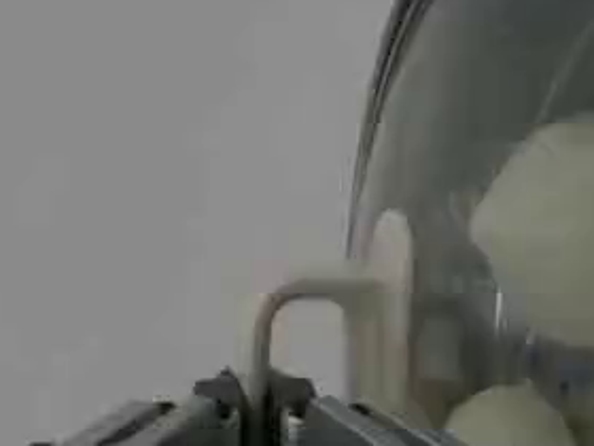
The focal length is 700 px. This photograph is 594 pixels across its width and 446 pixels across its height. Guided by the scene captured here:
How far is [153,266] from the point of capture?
0.519 meters

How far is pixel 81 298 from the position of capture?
0.508 m

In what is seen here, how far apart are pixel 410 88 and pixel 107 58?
0.314 meters

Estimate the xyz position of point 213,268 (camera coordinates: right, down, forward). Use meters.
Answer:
(-0.065, 0.034, 0.528)

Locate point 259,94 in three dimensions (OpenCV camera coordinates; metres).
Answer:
(-0.030, -0.099, 0.536)

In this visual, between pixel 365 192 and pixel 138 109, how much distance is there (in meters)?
0.272

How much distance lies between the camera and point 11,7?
49.5 cm

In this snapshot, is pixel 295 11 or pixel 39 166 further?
pixel 295 11

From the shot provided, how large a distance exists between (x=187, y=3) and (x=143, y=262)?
20.0 cm

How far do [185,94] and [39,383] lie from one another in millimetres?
242

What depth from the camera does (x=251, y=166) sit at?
534 mm

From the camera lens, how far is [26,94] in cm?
49.7

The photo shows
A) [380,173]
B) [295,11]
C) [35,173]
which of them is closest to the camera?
[380,173]

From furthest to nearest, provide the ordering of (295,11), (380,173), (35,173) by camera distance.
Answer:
(295,11) → (35,173) → (380,173)

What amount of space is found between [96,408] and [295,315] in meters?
0.166

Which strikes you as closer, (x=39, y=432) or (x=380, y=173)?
(x=380, y=173)

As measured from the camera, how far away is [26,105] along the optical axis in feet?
1.631

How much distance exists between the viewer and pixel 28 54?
0.498 m

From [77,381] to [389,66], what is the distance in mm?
360

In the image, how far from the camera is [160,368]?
0.522 meters

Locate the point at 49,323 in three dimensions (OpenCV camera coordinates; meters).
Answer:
(-0.184, 0.075, 0.503)

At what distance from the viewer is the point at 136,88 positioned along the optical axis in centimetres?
51.5
